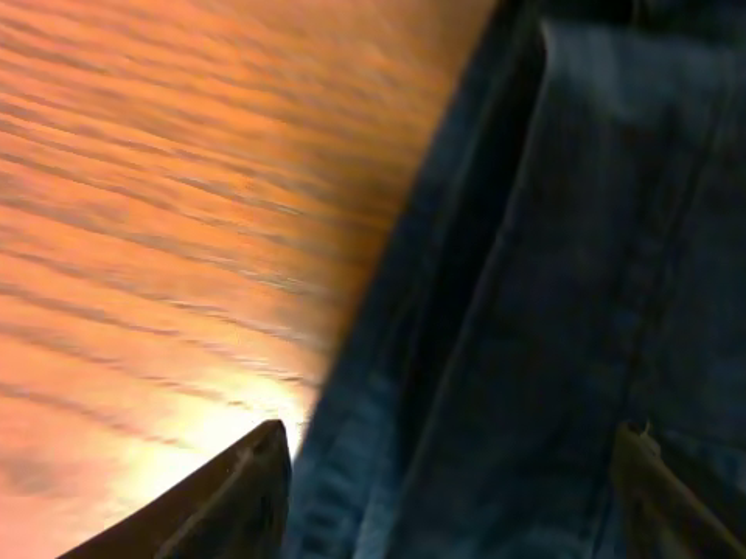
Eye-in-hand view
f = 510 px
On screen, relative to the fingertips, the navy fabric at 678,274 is higher.
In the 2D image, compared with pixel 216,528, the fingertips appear higher.
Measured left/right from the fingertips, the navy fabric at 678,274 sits 6.8 cm to the right.
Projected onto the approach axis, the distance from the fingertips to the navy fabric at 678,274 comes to 6.5 cm.
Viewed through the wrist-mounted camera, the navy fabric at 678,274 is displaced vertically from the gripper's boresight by 1.0 cm up.
